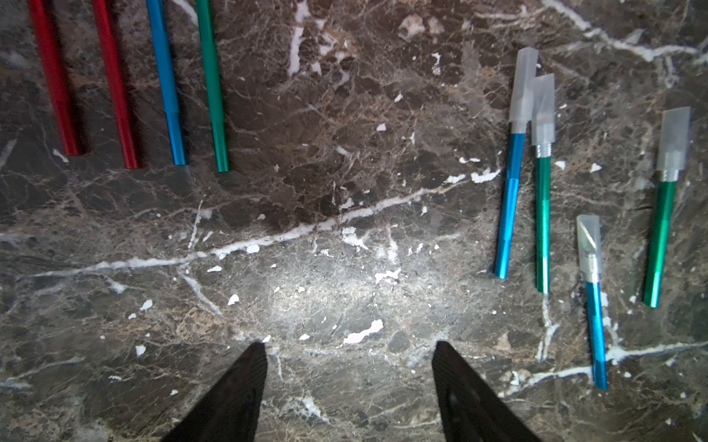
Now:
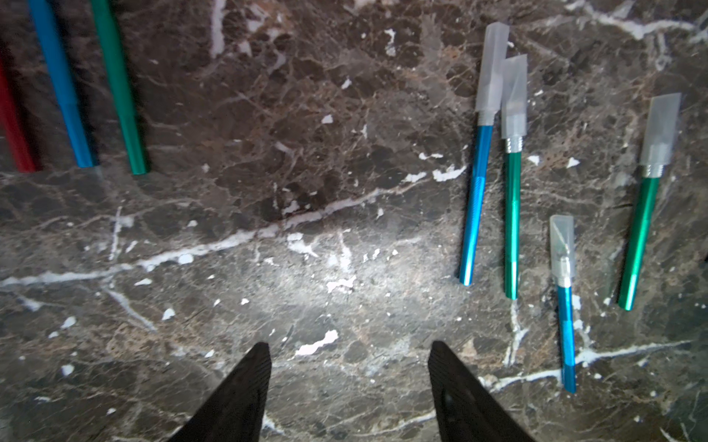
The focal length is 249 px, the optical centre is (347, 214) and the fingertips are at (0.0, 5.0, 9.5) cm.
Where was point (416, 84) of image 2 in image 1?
[457, 98]
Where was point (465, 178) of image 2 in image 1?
[500, 180]
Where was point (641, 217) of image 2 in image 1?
[661, 219]
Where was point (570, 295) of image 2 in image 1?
[598, 291]
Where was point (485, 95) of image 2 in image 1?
[518, 108]
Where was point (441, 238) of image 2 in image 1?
[478, 234]
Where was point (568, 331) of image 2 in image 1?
[598, 326]
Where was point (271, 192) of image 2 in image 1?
[331, 189]
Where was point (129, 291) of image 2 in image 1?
[201, 277]
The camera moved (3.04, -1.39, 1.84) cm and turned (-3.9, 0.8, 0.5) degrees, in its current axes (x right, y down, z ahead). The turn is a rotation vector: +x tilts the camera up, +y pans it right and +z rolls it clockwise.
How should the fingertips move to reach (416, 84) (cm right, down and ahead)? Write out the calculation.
Same point in image 1: (457, 98)
Lens distortion: small
Without the rotation = (457, 98) rotated by (3.9, -0.8, -0.5) degrees = (456, 76)
Disparity in x = 456 - 416 = 40 px
Pixels from centre = 456 - 347 = 109 px
Depth = (focal length · move right - pixels from centre · move ahead) / disparity = (249 · 3.04 - 109 · 1.84) / 40 = (756.96 - 200.56) / 40 = 556.4 / 40 = 13.9 cm
Right of the camera ≈ 3.8 cm
Down from the camera ≈ -6.8 cm
Offset = (right, down, depth) - fingertips = (3.8, -6.8, 13.9) - (0.0, 5.0, 9.5) = (3.8, -11.8, 4.4) cm
Between the fingers? no
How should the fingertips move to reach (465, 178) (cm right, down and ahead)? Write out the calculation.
Same point in image 1: (500, 180)
Lens distortion: small
Without the rotation = (500, 180) rotated by (3.9, -0.8, -0.5) degrees = (497, 162)
Disparity in x = 497 - 465 = 32 px
Pixels from centre = 497 - 347 = 150 px
Depth = (focal length · move right - pixels from centre · move ahead) / disparity = (249 · 3.04 - 150 · 1.84) / 32 = (756.96 - 276) / 32 = 480.96 / 32 = 15.0 cm
Right of the camera = (x - centre x) · depth / focal length = (465 - 347) · 15.0 / 249 = 7.1 cm
Down from the camera = (y - centre y) · depth / focal length = (178 - 214) · 15.0 / 249 = -2.2 cm
Offset = (right, down, depth) - fingertips = (7.1, -2.2, 15.0) - (0.0, 5.0, 9.5) = (7.1, -7.2, 5.5) cm
Between the fingers? no
